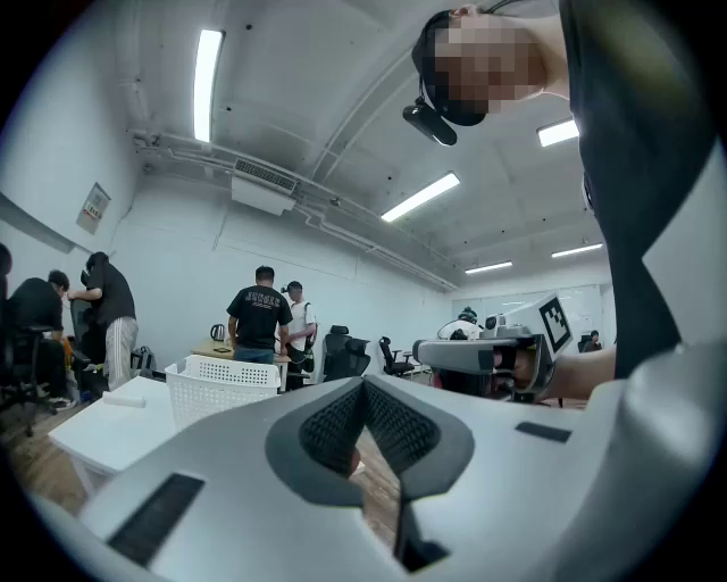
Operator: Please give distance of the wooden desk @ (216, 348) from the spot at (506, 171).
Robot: 5041 mm
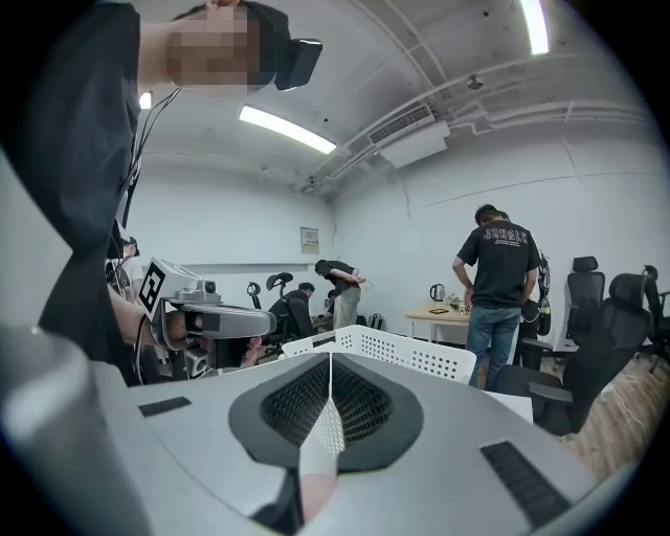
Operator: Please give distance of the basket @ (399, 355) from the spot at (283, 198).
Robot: 3433 mm
